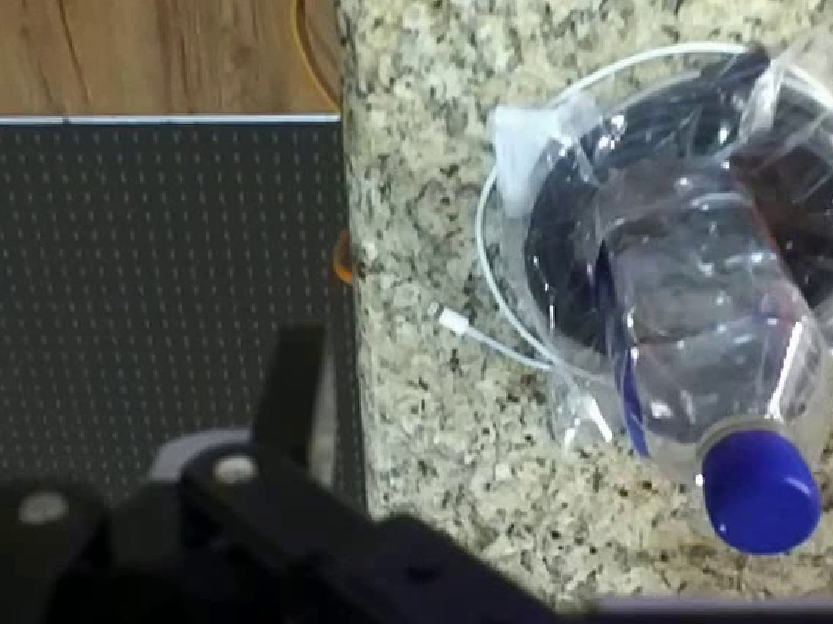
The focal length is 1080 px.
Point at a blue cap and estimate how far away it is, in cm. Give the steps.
Position in the image: (758, 483)
Edge pixels: (748, 430), (773, 554)
Size in pixels = sqrt((773 - 748)^2 + (554 - 430)^2) = 126 px
Actual size ≈ 3.4 cm
Depth = focal length * actual size / size in pixels = 1080 * 3.4 / 126 = 29.1 cm
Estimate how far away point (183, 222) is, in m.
1.424
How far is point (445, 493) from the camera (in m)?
0.526
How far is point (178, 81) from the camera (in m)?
1.334
